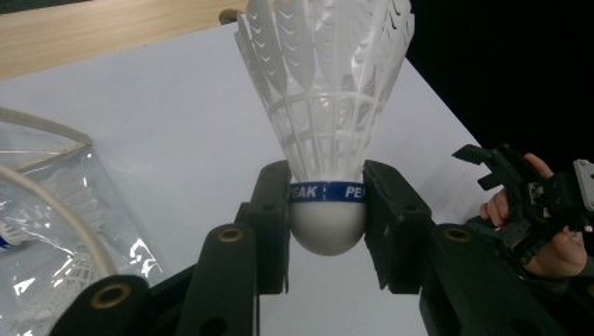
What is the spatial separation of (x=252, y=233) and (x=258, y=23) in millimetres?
59

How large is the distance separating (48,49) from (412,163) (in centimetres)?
49.8

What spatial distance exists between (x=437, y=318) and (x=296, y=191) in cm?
4.8

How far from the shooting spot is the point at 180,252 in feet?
0.988

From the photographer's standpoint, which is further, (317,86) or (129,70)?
(129,70)

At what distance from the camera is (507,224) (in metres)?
0.347

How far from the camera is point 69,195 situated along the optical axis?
0.285m

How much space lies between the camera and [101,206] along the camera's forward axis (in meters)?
0.291

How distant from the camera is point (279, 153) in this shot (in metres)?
0.386

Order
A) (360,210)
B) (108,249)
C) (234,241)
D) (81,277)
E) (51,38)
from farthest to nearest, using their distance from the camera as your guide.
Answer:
1. (51,38)
2. (108,249)
3. (81,277)
4. (360,210)
5. (234,241)

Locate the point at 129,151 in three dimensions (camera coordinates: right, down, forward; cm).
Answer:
(-17.7, -1.7, 32.1)

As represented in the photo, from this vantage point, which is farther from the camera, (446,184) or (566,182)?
(446,184)

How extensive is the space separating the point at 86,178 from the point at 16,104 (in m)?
0.103

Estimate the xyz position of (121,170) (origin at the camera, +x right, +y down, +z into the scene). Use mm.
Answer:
(-180, 3, 311)

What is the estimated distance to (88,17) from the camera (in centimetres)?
38.7

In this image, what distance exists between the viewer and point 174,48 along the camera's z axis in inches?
15.34

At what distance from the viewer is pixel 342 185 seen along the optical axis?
0.089 meters

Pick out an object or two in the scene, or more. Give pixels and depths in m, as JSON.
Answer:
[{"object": "white feathered shuttlecock", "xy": [327, 132], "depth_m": 0.088}]
